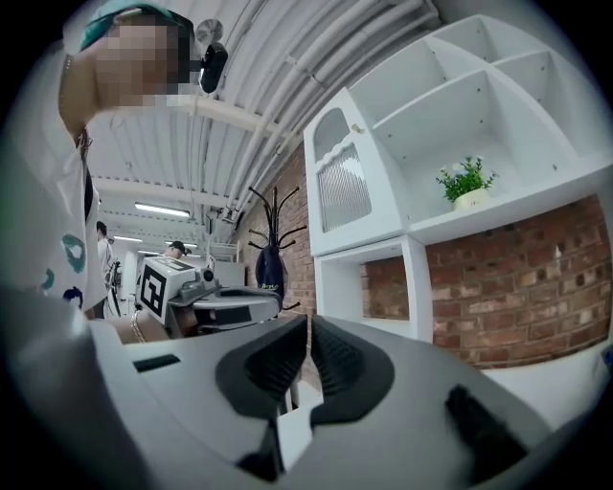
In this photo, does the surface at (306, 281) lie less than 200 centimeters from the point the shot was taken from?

Yes.

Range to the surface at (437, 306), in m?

0.390 meters.

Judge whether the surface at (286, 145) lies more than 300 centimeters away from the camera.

No.

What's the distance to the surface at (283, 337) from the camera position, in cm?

7.8 centimeters.

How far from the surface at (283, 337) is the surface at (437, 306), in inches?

23.2 inches.

